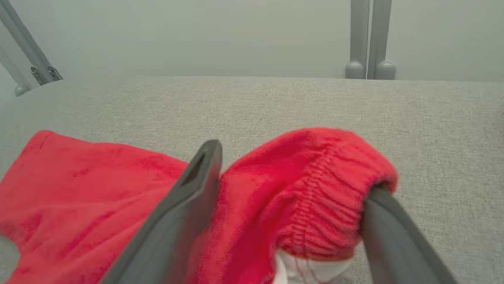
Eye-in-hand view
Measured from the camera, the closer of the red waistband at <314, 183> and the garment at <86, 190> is the red waistband.
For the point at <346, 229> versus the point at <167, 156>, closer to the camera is the point at <346, 229>.
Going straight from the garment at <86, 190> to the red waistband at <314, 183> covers 24 cm.
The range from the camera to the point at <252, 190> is 10 cm.
